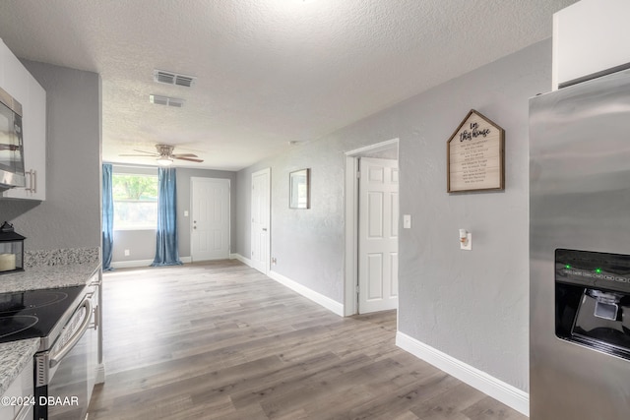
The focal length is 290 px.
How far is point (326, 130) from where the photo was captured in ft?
12.4

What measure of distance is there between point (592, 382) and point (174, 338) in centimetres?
317

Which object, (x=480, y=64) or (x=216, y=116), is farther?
(x=216, y=116)

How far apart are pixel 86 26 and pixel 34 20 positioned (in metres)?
0.24

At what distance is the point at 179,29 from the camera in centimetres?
165

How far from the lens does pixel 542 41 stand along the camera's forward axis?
1.75m

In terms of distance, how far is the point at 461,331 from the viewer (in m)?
2.25

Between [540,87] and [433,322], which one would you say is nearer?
[540,87]

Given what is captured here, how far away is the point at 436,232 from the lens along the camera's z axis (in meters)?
2.45

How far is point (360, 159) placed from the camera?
11.9 ft

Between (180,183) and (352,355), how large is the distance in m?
5.99

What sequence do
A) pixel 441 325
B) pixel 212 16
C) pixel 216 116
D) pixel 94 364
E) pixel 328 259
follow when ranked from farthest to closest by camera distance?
1. pixel 328 259
2. pixel 216 116
3. pixel 441 325
4. pixel 94 364
5. pixel 212 16

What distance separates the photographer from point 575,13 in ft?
3.54

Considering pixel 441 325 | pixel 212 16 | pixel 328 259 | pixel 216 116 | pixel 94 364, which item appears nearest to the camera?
pixel 212 16

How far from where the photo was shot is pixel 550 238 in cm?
106

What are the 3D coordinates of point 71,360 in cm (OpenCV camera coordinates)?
(-109, 67, 128)

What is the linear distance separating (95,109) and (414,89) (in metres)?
2.58

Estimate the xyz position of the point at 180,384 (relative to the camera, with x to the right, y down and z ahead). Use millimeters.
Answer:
(-1024, 1328, 2182)

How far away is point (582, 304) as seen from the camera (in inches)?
39.6

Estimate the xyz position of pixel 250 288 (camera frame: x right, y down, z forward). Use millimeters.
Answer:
(-1077, 1316, 4781)

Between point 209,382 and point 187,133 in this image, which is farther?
point 187,133

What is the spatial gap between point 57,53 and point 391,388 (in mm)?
3329

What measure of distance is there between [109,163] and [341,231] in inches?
217
